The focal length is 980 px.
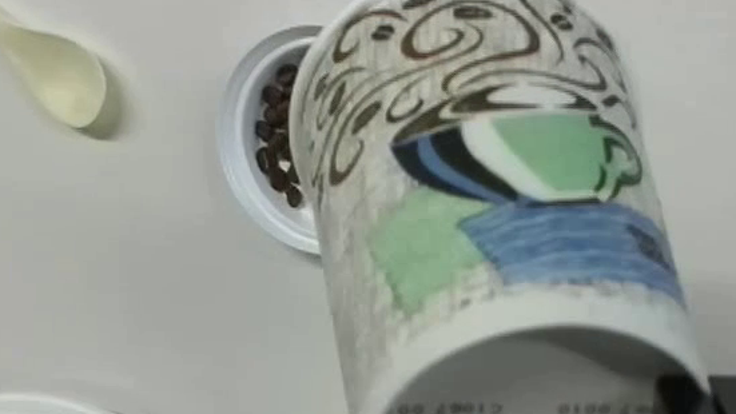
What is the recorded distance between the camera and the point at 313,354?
0.458m

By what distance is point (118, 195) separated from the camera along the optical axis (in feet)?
1.586

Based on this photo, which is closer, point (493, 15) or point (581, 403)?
point (581, 403)

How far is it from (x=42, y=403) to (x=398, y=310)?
37.4 centimetres

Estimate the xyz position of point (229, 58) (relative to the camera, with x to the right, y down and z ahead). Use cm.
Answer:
(-5.7, -6.3, 44.8)

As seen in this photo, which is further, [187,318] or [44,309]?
[44,309]

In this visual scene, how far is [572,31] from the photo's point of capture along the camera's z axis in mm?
217

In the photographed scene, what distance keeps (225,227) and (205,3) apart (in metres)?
0.097

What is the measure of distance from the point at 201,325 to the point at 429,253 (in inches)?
12.99

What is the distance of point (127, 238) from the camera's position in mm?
486

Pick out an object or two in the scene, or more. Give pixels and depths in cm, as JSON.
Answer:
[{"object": "cup", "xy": [486, 142], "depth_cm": 17.9}, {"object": "little dish", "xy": [242, 130], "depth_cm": 43.8}]

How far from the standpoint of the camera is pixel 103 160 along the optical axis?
1.585 ft

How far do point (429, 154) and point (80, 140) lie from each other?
1.102ft

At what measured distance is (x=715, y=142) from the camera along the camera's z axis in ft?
1.216

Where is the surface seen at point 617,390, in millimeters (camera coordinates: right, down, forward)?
(42, 31, 161)

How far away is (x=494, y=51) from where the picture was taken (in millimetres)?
203

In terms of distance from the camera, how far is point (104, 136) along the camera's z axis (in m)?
0.480

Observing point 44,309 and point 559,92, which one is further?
point 44,309
